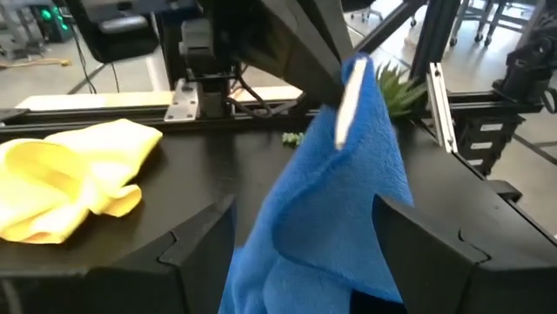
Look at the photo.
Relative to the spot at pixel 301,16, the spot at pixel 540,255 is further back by 16 cm.
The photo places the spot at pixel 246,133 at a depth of 47 cm.
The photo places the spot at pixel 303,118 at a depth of 49 cm.
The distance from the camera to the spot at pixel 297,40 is 12 cm.
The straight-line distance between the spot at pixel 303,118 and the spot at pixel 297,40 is 37 cm.
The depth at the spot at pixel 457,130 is 55 cm.
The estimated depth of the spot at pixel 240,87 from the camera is 51 cm.
